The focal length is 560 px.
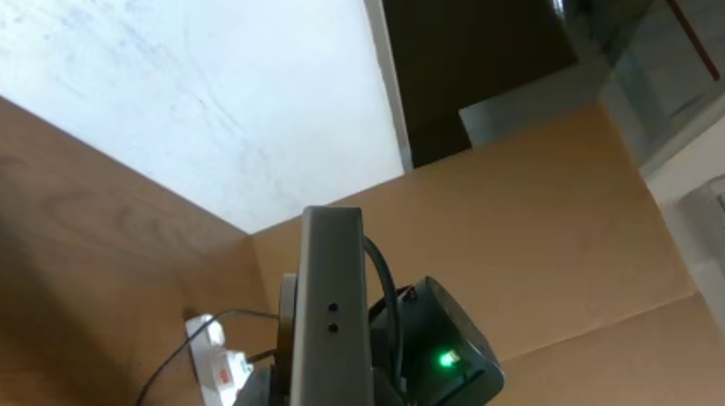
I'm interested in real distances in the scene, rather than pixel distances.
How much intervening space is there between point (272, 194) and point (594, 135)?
2.043ft

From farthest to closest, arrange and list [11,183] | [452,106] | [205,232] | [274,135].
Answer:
[452,106], [205,232], [274,135], [11,183]

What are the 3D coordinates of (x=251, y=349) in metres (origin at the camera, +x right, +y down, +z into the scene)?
(-0.193, 0.256, 0.973)

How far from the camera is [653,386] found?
0.98 m

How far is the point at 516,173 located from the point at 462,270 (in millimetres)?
216

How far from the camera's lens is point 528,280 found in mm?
1056

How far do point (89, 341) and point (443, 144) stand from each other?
2.566 ft

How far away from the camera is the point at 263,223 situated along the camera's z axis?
117.9cm

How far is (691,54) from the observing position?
2639mm

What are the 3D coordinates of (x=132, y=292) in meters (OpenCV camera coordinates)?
(-0.264, 0.103, 0.633)

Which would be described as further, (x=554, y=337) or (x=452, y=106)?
(x=452, y=106)

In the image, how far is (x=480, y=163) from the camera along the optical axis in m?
1.13

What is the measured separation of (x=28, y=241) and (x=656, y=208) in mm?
1000

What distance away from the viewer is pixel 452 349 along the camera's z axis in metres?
0.28

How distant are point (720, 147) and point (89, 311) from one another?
2434 mm

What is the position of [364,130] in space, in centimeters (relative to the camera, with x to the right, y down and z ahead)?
(0.2, -11.6, 90.5)

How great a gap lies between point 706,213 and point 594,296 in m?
2.68

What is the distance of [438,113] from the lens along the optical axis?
1101mm

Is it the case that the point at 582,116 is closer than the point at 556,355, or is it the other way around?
the point at 556,355

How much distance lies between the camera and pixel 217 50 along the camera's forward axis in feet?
1.90

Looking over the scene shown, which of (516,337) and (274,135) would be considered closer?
(274,135)

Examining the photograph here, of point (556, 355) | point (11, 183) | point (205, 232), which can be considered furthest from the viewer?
point (556, 355)

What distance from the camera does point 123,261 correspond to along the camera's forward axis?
2.104ft
